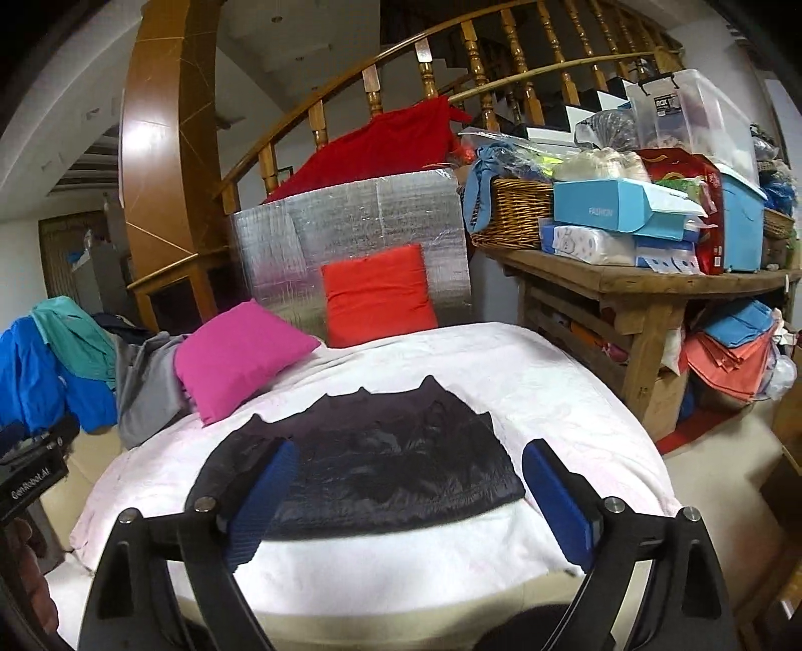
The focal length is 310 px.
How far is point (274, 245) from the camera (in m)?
1.133
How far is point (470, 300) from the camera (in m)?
1.242
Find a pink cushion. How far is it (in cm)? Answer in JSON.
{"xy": [246, 344], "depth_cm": 75.8}
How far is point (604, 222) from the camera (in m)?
0.490
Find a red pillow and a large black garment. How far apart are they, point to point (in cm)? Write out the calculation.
Red pillow: at (377, 297), depth ≈ 107.9 cm
Large black garment: at (410, 459), depth ≈ 41.5 cm
Difference across the image ≈ 36.3 cm
Depth difference = 107.9 - 41.5 = 66.4 cm
Straight-line distance = √(difference across the image² + depth difference²) = √(36.3² + 66.4²) = 75.7 cm
